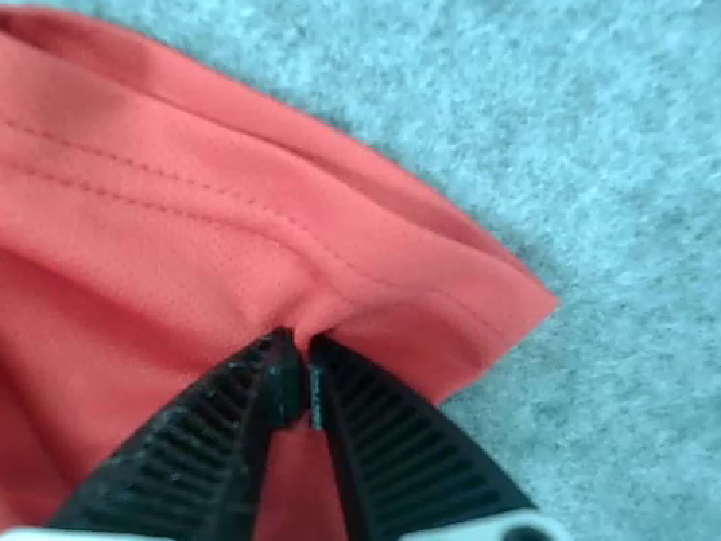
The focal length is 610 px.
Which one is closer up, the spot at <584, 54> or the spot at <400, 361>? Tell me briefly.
That would be the spot at <584, 54>.
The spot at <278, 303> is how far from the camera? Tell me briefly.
The spot at <278, 303> sits about 11.4cm away.
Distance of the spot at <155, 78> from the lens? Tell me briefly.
Depth: 9.7cm.
